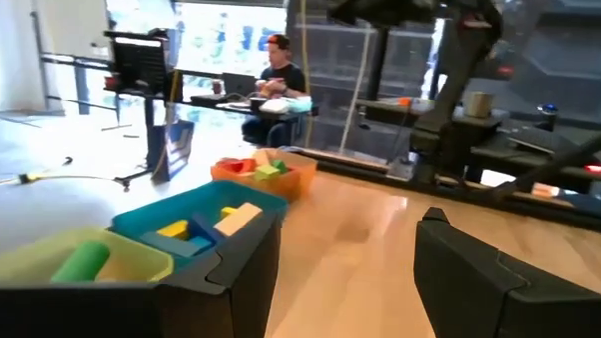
**distance from camera to the surface at <444, 127>? Reply in plain English.**
Roughly 2.3 ft.

**Which is nearer to us in this shot, the surface at <269, 17> or the surface at <475, 322>? Reply in plain English.**
The surface at <475, 322> sits closer.

**Along the viewing direction, how far away is the surface at <204, 145>? Reply in plain English.**
11.9 ft or so.

**Which is closest to the camera between the surface at <252, 27> and the surface at <571, 246>? Reply in plain English.**
I'd say the surface at <571, 246>.

